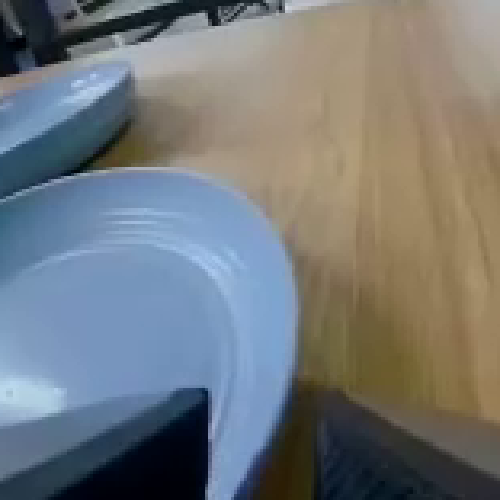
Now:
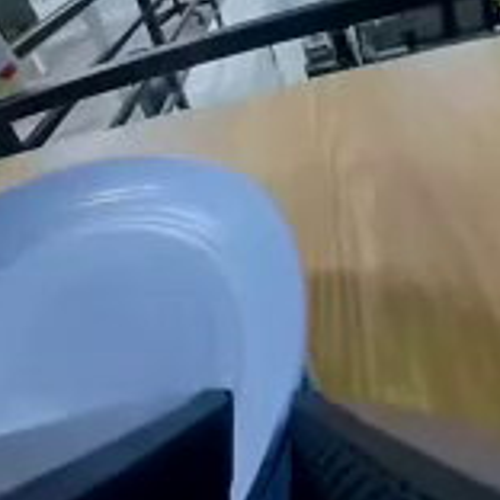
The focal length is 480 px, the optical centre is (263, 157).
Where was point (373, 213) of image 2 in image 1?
[223, 70]
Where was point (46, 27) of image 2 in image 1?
out of view
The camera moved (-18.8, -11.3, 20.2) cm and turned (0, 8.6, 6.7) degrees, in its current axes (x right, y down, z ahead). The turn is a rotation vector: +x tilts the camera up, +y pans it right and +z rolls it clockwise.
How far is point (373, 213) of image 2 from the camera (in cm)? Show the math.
Match in image 1: (223, 70)
Lens distortion: small
Without the rotation = (223, 70) rotated by (0, -8.6, -6.7) degrees = (139, 77)
Parallax in x = 139 − 373 = -234 px
Pixels from centre = 139 − 263 = -124 px
Depth = (focal length × move right − pixels from centre × move ahead) ÷ parallax = (480 × (-18.8) − (-124) × 20.2) ÷ (-234) = (-9024 − (-2504.8)) ÷ (-234) = -6519.2 ÷ (-234) = 27.9 cm
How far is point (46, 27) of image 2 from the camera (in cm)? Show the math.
Match in image 1: out of view, so can't triangulate
Depth ≈ 107.6 cm
